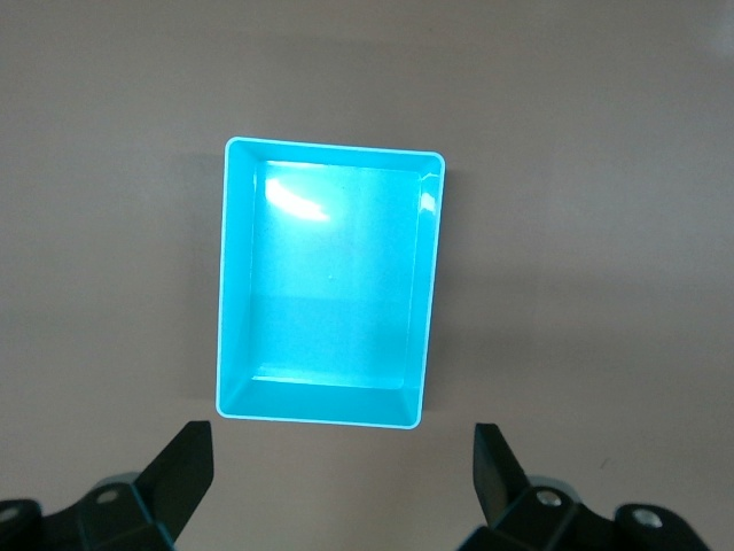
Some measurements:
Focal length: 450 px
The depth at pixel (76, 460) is 0.63 metres.
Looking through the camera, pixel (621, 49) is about 0.58 metres away.
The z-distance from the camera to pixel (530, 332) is 0.62 metres.
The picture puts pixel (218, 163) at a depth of 0.58 metres.
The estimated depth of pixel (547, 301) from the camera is 0.62 metres.
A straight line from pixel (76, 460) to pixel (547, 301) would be 0.70 metres long.
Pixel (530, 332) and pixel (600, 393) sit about 0.14 metres from each other.
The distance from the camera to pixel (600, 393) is 0.64 metres.
